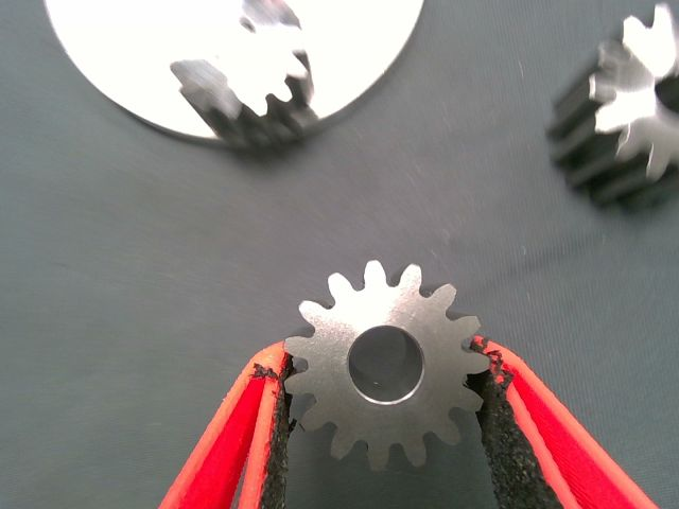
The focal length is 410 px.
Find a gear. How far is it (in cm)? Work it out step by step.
Pixel: (380, 423)
Opposite edges: (386, 281), (386, 462)
Apparent span = 462 − 281 = 181 px
Physical span ≈ 3.5 cm
Distance from the camera = focal length × physical span ÷ apparent span = 410 × 3.5 ÷ 181 = 7.9 cm
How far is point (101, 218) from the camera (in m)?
0.15
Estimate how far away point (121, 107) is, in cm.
15.2
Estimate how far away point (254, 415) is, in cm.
7.3
